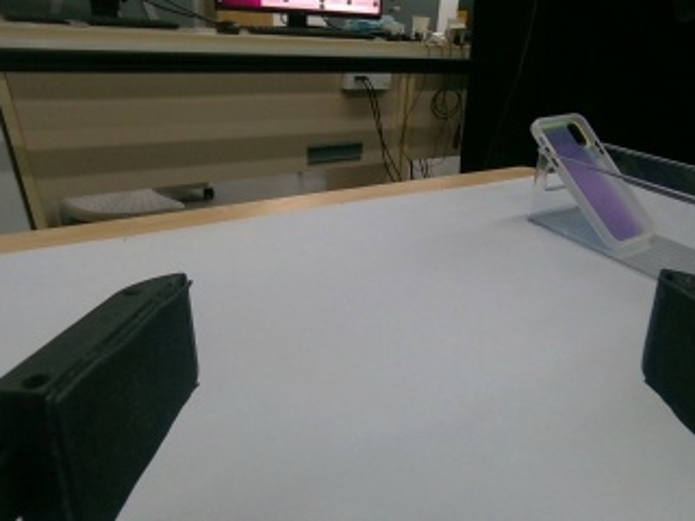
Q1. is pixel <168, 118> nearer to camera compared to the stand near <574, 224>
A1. no

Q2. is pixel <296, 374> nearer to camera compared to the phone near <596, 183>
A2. yes

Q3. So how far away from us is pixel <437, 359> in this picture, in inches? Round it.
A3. 11 in

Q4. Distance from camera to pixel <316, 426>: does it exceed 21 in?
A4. no

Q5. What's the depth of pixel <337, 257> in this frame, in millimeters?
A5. 386 mm

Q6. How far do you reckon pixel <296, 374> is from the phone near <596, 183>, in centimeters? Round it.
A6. 34 cm

